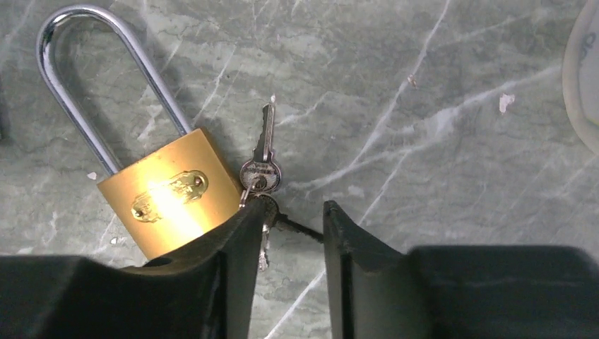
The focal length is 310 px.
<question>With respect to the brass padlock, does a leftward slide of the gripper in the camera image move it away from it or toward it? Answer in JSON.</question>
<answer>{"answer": "toward it"}</answer>
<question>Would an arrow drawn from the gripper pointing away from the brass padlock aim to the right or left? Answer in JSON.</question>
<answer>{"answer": "right"}</answer>
